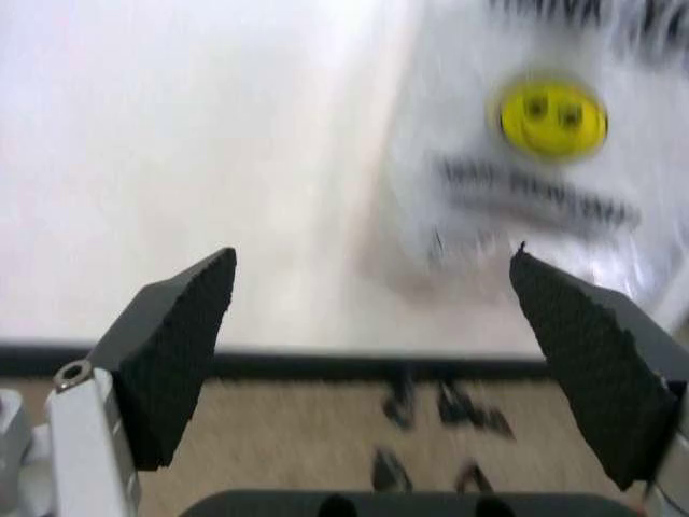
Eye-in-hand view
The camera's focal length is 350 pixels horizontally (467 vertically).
true length of the yellow smiley at (x=549, y=115) (mm) = 105
